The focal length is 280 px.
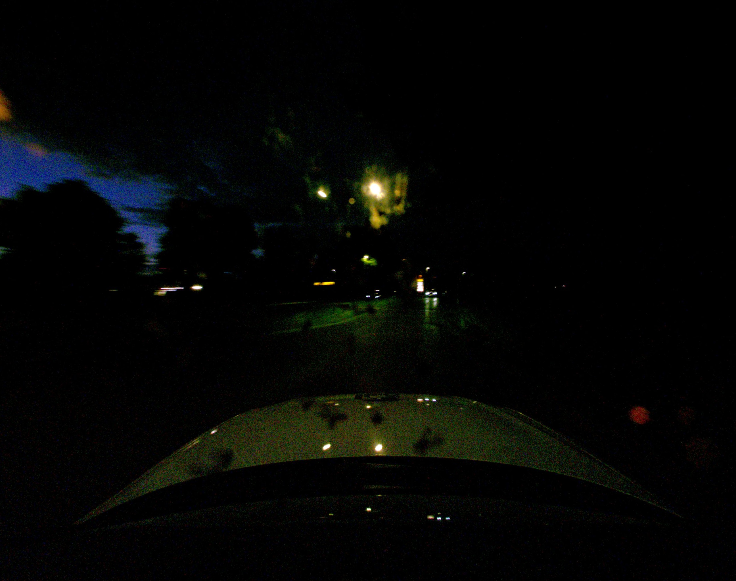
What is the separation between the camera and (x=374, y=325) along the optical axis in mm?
11158

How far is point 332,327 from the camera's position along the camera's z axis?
10.2 metres

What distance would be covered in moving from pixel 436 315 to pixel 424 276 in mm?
62279

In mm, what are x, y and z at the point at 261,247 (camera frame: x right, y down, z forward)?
(-16590, -6067, 41019)

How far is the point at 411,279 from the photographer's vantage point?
7036 centimetres

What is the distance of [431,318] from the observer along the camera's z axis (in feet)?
46.2

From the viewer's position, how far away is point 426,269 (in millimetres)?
77496

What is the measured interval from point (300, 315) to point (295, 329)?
150 cm

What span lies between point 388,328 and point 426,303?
670 inches

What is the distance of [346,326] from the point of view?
35.3 feet

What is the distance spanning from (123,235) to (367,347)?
30857 millimetres

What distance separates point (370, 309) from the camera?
59.2 feet

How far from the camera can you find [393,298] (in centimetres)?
2606

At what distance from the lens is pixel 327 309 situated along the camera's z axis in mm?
13338

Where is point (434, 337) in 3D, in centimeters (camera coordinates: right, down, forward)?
(189, 150, 856)

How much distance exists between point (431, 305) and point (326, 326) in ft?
47.1

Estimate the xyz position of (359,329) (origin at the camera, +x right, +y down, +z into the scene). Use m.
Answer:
(-0.50, 1.45, 9.88)
